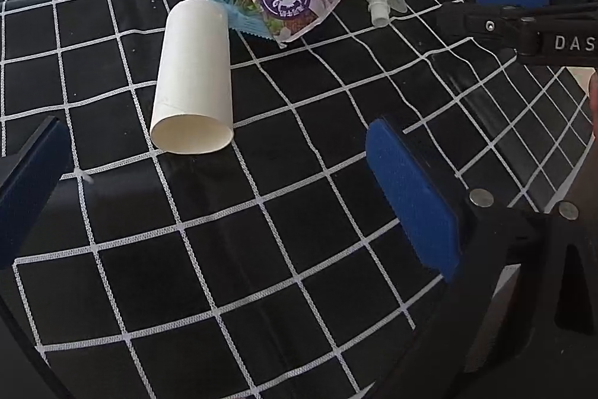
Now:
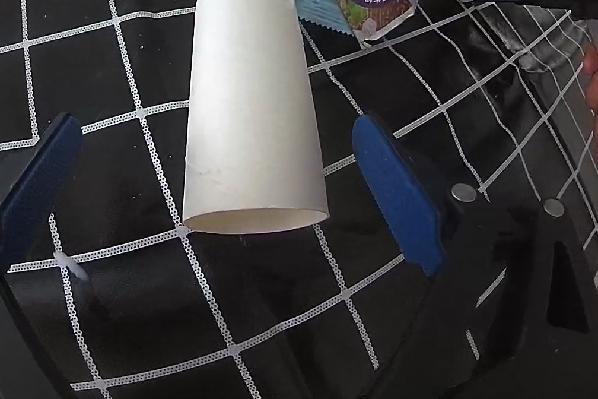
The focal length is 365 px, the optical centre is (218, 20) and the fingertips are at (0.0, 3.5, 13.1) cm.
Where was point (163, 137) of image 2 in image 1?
[146, 99]
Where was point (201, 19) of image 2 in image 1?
[167, 32]
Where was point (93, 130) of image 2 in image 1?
[100, 99]
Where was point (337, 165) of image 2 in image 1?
[254, 118]
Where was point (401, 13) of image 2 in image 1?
[310, 23]
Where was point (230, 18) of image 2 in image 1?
[182, 29]
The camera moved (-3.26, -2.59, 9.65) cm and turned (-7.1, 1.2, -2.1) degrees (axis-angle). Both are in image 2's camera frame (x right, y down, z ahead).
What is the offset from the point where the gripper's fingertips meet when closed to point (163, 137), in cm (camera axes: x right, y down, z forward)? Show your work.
In image 1: (146, 99)
Lens distortion: small
Without the rotation = (146, 99) rotated by (7.1, -1.2, 2.1) degrees = (137, 50)
Disparity in y = 50 − 137 = -87 px
Pixels from centre = 50 − 20 = 30 px
Depth = (focal length × move down − pixels from centre × move ahead) / disparity = (365 × (-2.59) − 30 × 9.65) / (-87) = (-945.35 − 289.5) / (-87) = -1234.85 / (-87) = 14.2 cm
Right of the camera ≈ -2.2 cm
Down from the camera ≈ 4.8 cm
Offset = (right, down, depth) − fingertips = (-2.2, 4.8, 14.2) − (0.0, 3.5, 13.1) = (-2.2, 1.3, 1.1) cm
Between the fingers? maybe
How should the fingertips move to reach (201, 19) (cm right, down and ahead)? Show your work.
In image 1: (167, 32)
Lens distortion: small
Without the rotation = (167, 32) rotated by (7.1, -1.2, 2.1) degrees = (159, -15)
Disparity in x = 159 − 201 = -42 px
Pixels from centre = 159 − 218 = -59 px
Depth = (focal length × move right − pixels from centre × move ahead) / disparity = (365 × (-3.26) − (-59) × 9.65) / (-42) = (-1189.9 − (-569.35)) / (-42) = -620.55 / (-42) = 14.8 cm
Right of the camera = (x − centre x) × depth / focal length = (201 − 218) × 14.8 / 365 = -0.7 cm
Down from the camera = (y − centre y) × depth / focal length = (19 − 20) × 14.8 / 365 = 0.0 cm
Offset = (right, down, depth) − fingertips = (-0.7, 0.0, 14.8) − (0.0, 3.5, 13.1) = (-0.7, -3.5, 1.7) cm
Between the fingers? no
